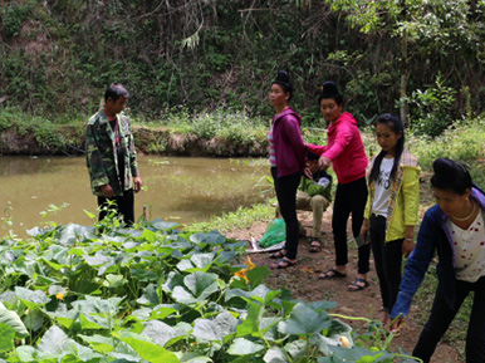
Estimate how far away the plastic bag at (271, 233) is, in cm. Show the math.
Edges: (282, 218), (264, 248)
Real span ≈ 34.2 cm
Span in pixels = sqrt((282 - 264)^2 + (248 - 218)^2) = 35 px
Focal length ≈ 610 px
Distance from the camera = focal length * real span / span in pixels = 610 * 34.2 / 35 = 596.1 cm
